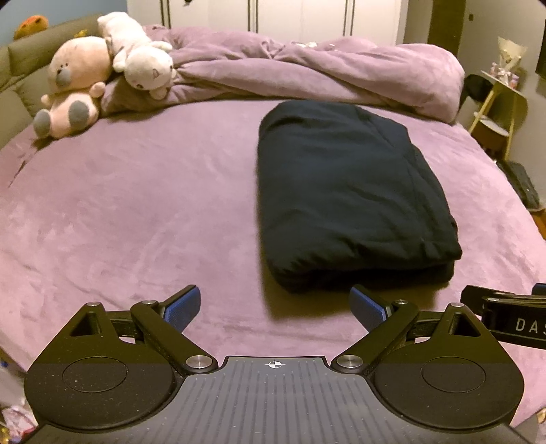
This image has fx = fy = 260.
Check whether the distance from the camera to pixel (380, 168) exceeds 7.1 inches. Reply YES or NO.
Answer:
YES
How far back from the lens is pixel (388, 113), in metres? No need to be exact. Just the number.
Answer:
0.70
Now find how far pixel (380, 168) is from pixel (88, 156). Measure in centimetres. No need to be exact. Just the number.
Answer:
71
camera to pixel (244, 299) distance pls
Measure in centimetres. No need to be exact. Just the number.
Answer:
31
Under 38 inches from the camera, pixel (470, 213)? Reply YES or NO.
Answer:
YES
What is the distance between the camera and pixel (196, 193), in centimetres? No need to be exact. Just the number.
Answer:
45
